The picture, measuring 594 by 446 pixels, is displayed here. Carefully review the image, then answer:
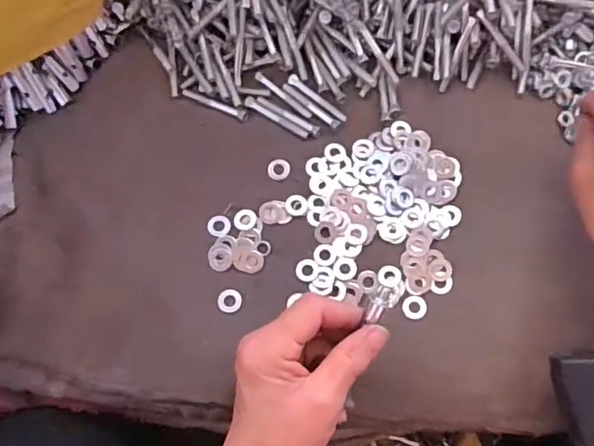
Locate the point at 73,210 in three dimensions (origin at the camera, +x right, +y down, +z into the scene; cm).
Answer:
(-16.7, -0.9, 40.6)

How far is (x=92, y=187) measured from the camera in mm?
412

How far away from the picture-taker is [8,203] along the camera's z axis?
0.40 metres

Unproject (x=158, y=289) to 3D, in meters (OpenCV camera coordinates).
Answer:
(-0.099, 0.048, 0.381)

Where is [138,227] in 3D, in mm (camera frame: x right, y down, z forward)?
(-116, 4, 397)

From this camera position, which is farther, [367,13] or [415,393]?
[367,13]

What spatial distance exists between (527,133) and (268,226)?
211 millimetres

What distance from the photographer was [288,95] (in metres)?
0.43

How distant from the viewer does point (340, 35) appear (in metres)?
0.45

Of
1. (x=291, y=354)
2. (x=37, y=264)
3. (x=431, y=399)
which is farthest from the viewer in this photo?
(x=37, y=264)

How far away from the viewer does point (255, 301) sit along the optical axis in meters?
0.38

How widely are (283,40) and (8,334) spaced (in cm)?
29.7

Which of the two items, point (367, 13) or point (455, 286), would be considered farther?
point (367, 13)

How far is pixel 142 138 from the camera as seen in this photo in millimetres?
425

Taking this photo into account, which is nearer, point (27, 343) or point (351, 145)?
point (27, 343)

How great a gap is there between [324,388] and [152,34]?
1.106ft

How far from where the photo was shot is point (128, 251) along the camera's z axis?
0.39 meters

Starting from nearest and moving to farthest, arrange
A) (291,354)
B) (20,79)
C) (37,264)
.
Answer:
(291,354) < (37,264) < (20,79)

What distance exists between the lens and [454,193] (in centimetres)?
39.6

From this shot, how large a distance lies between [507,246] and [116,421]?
366 millimetres

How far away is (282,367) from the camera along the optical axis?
0.29 metres

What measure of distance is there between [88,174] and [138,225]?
6.1 cm

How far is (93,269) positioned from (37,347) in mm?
64
